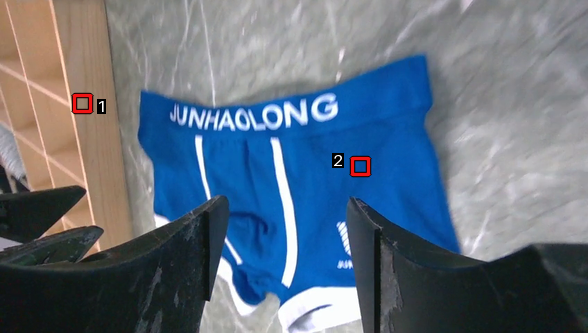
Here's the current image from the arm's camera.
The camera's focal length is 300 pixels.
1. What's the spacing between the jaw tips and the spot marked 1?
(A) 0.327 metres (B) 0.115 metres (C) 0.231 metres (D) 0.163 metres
(A)
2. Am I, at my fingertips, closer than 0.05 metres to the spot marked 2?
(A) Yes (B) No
(B)
